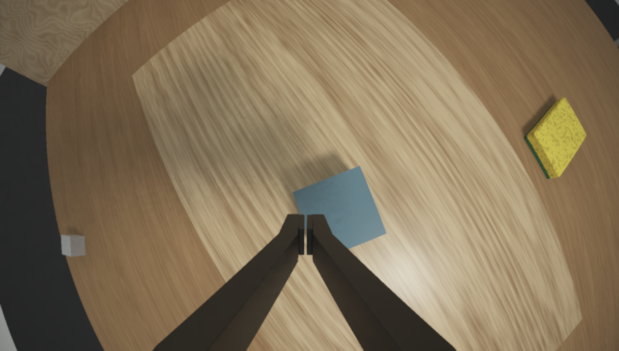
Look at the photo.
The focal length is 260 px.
the sponge @ (555, 138) distance from viewpoint: 22.0 cm.
the spot at (50, 273) behind the spot at (558, 23) (depth): 105.2 cm.
farther target (the cube @ (343, 207), the spot at (168, 177)): The spot at (168, 177).
the spot at (455, 93) depth value: 26.5 cm.
camera depth of the spot at (263, 55): 29.7 cm.
